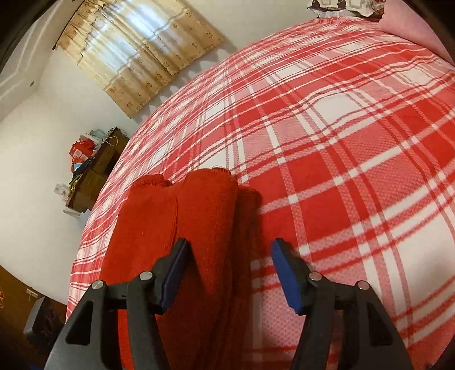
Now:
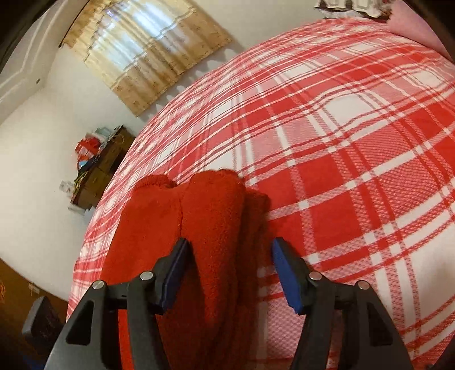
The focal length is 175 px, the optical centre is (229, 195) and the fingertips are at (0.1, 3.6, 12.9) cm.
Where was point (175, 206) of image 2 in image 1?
[172, 204]
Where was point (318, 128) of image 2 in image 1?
[307, 127]
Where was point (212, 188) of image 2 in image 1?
[206, 186]
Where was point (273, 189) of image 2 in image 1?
[264, 185]
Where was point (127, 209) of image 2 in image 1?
[124, 209]
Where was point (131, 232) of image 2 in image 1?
[128, 230]
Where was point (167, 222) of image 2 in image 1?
[164, 221]
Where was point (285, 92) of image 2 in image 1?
[276, 93]
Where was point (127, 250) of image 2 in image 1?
[124, 249]
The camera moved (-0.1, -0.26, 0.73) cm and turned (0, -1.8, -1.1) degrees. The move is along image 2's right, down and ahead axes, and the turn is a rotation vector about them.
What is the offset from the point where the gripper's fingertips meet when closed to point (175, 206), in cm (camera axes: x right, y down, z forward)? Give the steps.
In image 1: (172, 204)
Lens distortion: small
Corrected for the turn = (172, 204) rotated by (0, 1.8, 1.1) degrees = (178, 203)
Parallax in x = 178 - 175 = 3 px, too small to triangulate
Estimated depth: about 14.7 cm
Right of the camera = (x - centre x) * depth / focal length = (175 - 229) * 14.7 / 175 = -4.5 cm
Down from the camera = (y - centre y) * depth / focal length = (206 - 195) * 14.7 / 175 = 0.9 cm
Offset = (right, down, depth) - fingertips = (-4.5, 0.9, 14.7) - (0.1, 3.6, 12.9) = (-4.6, -2.7, 1.8) cm
Would the fingertips close on that exact spot? no
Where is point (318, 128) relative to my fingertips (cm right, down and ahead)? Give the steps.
In image 1: (307, 127)
Lens distortion: too large to triangulate
Estimated depth: about 14.5 cm
Right of the camera: about 8.7 cm
Down from the camera: about -6.5 cm
Offset = (right, down, depth) - fingertips = (8.7, -6.5, 14.5) - (0.1, 3.6, 12.9) = (8.6, -10.1, 1.6) cm
Would the fingertips close on that exact spot? no
